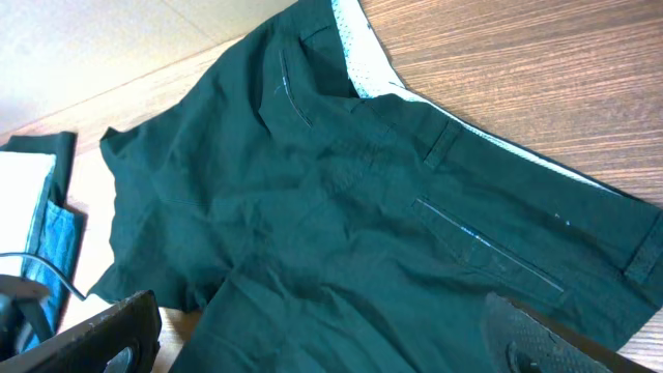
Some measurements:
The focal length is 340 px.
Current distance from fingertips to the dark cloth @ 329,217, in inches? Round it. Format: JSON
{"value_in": 10}
